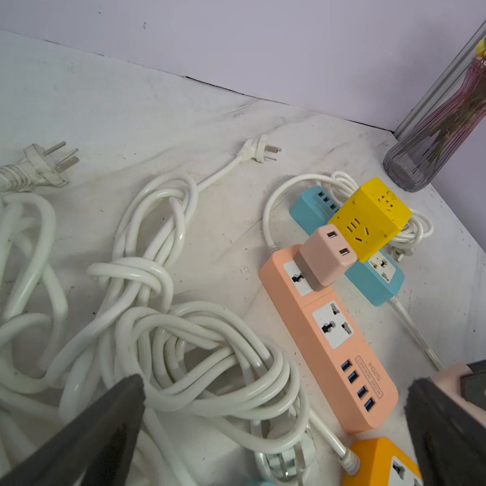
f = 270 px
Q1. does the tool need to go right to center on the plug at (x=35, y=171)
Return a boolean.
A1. False

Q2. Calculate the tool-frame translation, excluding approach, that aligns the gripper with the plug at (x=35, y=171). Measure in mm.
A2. left: 183 / up: 39

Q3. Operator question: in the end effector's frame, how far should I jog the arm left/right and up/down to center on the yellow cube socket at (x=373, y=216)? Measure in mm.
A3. right: 101 / down: 25

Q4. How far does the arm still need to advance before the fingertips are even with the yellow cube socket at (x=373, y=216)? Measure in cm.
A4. 21.1

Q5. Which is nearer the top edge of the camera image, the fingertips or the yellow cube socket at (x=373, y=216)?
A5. The yellow cube socket at (x=373, y=216)

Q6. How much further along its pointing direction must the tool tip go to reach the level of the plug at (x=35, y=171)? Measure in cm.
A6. 14.2

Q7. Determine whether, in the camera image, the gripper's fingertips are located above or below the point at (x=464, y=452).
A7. Above

